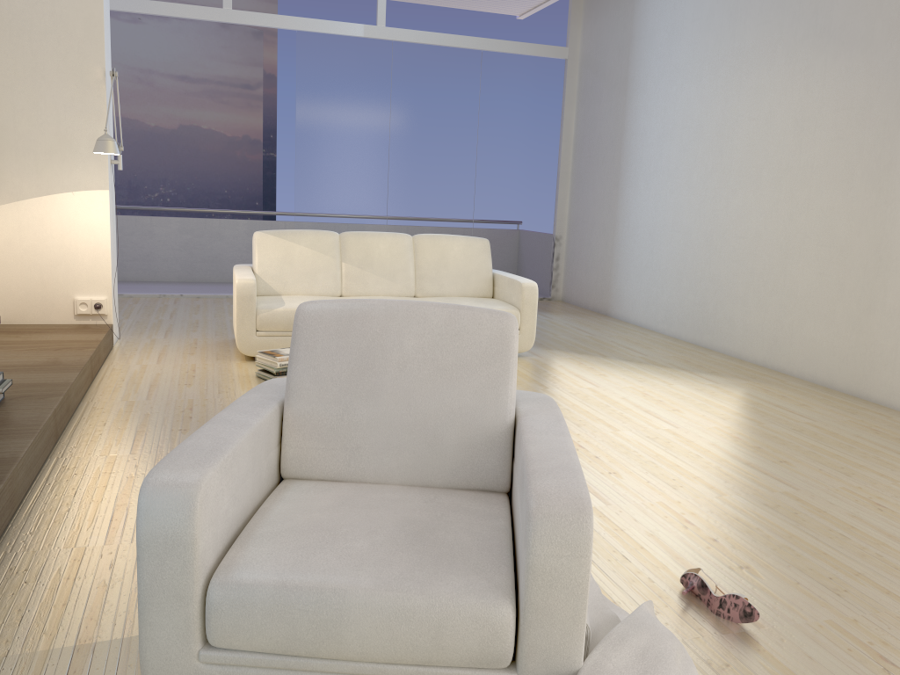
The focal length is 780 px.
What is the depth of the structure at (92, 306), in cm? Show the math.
Edge pixels: (73, 305), (106, 305)
Physical span ≈ 22.8 cm
Span in pixels = 106 − 73 = 33 px
Distance from the camera = focal length × physical span ÷ span in pixels = 780 × 22.8 ÷ 33 = 538.9 cm
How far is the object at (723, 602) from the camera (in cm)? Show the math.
Edge pixels: (682, 574), (756, 621)
Physical span ≈ 25.5 cm
Span in pixels = √((756 − 682)² + (621 − 574)²) = 88 px
Distance from the camera = focal length × physical span ÷ span in pixels = 780 × 25.5 ÷ 88 = 226.0 cm
